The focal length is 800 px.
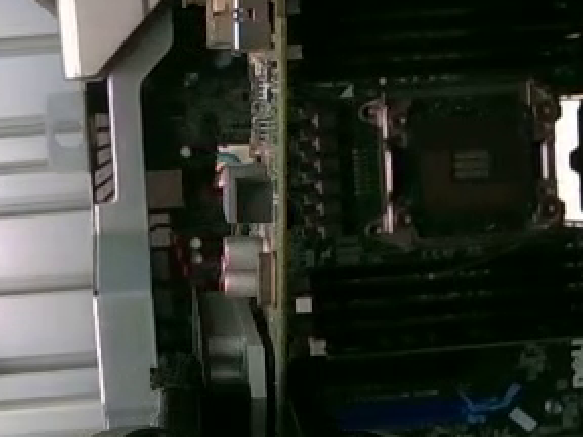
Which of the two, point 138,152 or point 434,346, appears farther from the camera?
point 434,346

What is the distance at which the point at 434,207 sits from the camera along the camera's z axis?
390 mm

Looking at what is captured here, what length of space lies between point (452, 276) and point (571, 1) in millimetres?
141

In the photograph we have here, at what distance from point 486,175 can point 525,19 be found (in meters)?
0.08

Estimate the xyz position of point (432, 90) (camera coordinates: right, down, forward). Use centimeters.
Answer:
(6.6, -6.1, 38.3)

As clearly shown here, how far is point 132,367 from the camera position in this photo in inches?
9.03

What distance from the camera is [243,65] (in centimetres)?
37.1

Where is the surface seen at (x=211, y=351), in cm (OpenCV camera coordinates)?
(-1.5, 2.5, 15.4)

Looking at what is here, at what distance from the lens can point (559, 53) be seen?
1.277ft

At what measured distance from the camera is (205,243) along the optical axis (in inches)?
14.67

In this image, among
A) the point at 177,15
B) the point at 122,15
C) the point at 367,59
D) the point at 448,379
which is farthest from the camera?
the point at 448,379

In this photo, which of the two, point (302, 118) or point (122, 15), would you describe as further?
point (302, 118)

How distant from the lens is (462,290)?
0.40 metres

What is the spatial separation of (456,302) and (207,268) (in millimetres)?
120

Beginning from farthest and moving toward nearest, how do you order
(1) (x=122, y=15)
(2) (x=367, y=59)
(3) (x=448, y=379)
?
(3) (x=448, y=379)
(2) (x=367, y=59)
(1) (x=122, y=15)

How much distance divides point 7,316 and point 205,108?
144 mm

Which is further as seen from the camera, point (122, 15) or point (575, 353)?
point (575, 353)

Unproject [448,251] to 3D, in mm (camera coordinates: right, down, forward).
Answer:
(74, 15, 394)

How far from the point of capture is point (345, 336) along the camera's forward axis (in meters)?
0.39

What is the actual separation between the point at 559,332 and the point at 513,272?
0.04 meters

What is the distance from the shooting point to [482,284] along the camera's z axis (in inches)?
15.64

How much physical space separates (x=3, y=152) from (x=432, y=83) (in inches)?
8.28

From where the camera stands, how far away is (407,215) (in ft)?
1.27
